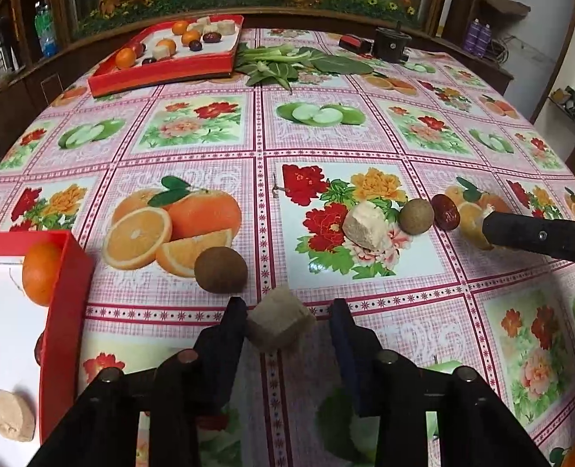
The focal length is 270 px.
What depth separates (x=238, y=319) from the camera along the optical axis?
0.104 metres

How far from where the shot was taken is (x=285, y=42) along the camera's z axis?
0.410m

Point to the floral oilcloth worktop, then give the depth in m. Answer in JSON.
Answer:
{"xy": [203, 130], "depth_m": 0.215}

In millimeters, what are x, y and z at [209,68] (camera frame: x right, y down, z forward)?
(-93, -197, 272)

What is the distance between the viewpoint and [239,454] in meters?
0.087

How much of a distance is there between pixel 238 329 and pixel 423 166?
20.1cm

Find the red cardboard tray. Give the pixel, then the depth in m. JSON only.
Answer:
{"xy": [66, 290], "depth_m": 0.097}

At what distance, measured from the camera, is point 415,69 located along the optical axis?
1.330 feet

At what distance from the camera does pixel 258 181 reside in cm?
18.3

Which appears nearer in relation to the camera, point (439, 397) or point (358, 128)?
point (439, 397)

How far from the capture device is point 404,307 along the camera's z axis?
0.441 feet

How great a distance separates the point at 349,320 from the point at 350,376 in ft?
0.090

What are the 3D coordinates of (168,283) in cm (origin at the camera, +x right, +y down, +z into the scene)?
(-6.3, 2.6, 13.3)

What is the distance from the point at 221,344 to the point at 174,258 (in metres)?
0.073

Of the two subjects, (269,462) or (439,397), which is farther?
(269,462)

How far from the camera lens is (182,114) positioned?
0.234 m

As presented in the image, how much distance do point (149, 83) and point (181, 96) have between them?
6.7 cm

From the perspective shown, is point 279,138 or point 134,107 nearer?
point 279,138

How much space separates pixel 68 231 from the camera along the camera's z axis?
0.106 m
